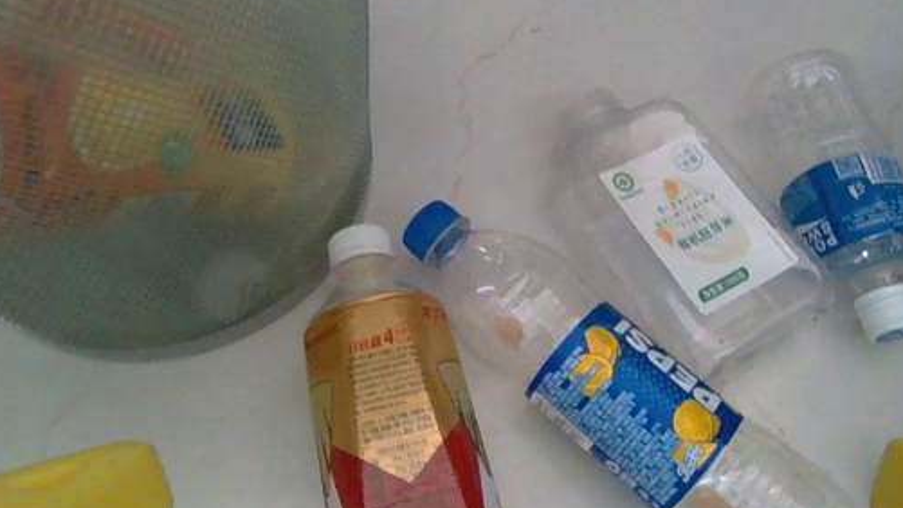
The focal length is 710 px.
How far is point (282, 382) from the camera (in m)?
0.340
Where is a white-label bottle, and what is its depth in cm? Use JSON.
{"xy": [698, 224], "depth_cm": 34.4}
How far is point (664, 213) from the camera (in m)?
0.345
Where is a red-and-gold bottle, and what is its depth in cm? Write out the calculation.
Position in the image: (404, 474)
Opposite edges: (318, 453), (476, 422)
Size in the image = √((476 − 318)² + (453 − 422)²) = 161 px
Real size ≈ 6.2 cm
Depth = focal length × real size ÷ size in the image = 710 × 6.2 ÷ 161 = 27.3 cm
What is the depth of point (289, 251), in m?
0.318
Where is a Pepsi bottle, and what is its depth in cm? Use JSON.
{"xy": [635, 404], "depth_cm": 29.0}
